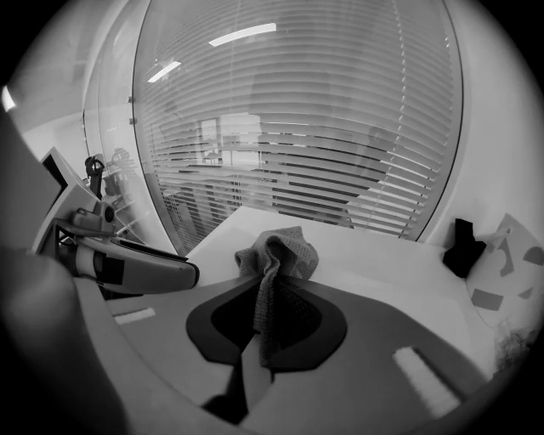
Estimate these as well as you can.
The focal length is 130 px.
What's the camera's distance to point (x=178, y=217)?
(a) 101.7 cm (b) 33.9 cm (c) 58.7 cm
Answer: (c)
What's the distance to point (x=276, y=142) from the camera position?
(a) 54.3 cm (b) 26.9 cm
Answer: (b)
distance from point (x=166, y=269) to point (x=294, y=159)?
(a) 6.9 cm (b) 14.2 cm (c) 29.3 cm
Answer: (c)
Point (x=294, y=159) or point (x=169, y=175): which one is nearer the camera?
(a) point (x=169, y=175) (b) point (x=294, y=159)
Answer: (b)
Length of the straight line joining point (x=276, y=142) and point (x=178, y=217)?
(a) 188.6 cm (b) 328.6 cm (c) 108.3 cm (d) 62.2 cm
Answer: (d)
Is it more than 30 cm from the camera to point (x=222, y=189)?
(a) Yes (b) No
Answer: (a)
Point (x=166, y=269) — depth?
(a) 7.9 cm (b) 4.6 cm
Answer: (a)
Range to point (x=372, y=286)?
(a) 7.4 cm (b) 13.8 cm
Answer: (b)
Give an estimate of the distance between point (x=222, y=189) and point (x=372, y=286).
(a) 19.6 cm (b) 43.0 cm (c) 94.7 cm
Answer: (b)
